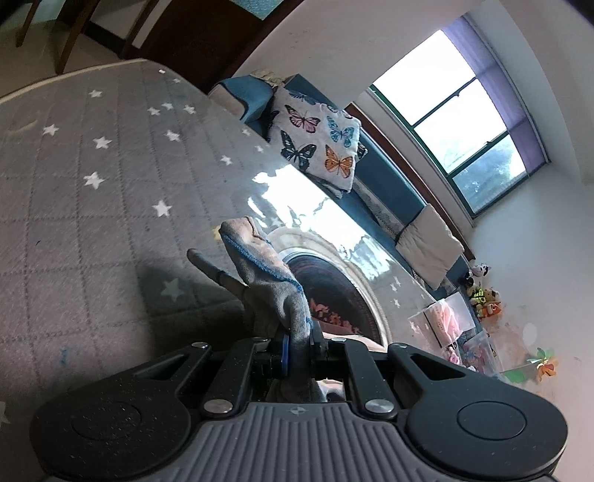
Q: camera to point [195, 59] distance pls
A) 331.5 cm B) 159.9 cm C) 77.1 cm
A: B)
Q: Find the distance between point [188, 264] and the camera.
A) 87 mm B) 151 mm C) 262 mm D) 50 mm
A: C)
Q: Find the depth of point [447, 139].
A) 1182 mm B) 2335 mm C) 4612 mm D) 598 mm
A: B)
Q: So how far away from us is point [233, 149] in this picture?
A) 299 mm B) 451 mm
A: B)
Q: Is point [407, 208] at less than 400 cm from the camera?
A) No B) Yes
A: B)
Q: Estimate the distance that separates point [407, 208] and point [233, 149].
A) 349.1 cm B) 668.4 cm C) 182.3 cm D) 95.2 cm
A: C)
